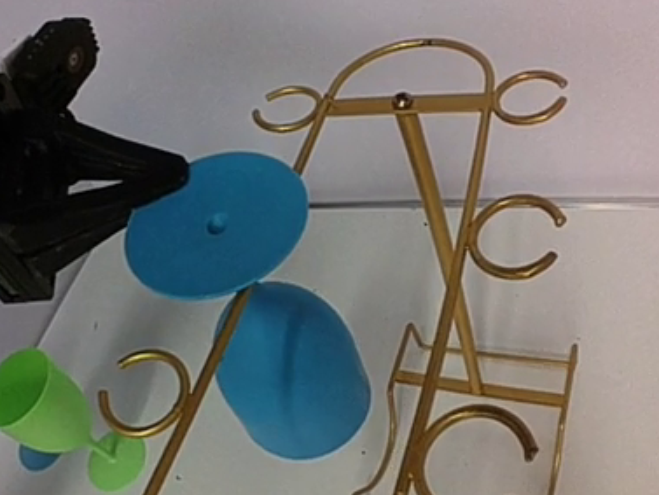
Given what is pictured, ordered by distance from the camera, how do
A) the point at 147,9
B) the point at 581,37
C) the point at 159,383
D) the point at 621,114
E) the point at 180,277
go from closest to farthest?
the point at 180,277 < the point at 581,37 < the point at 621,114 < the point at 147,9 < the point at 159,383

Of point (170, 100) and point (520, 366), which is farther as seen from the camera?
point (170, 100)

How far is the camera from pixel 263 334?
0.272 meters

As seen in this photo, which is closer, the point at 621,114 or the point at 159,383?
the point at 621,114

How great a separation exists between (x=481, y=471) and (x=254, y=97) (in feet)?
1.469

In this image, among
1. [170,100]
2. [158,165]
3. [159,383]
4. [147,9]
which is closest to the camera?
[158,165]

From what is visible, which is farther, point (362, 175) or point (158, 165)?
point (362, 175)

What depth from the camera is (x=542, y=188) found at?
0.643 metres

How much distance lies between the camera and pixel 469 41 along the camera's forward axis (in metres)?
0.530

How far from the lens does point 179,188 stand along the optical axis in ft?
0.809

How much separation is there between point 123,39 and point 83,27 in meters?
0.366

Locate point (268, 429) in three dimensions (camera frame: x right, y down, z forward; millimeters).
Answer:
(-30, 92, 294)

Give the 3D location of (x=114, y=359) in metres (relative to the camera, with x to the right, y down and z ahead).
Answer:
(-0.259, 0.135, 0.687)

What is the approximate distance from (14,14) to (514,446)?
27.99 inches

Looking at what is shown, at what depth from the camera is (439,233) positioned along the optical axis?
1.048 ft

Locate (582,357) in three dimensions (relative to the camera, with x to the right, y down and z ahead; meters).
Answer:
(0.228, 0.096, 0.502)

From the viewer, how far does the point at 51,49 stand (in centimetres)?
27.3

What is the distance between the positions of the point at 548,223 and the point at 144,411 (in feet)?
1.577

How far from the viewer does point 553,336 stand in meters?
0.526

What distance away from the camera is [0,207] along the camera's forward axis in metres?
0.217

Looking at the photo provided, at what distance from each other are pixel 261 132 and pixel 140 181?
1.512 feet

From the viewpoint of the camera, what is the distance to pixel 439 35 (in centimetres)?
53.3
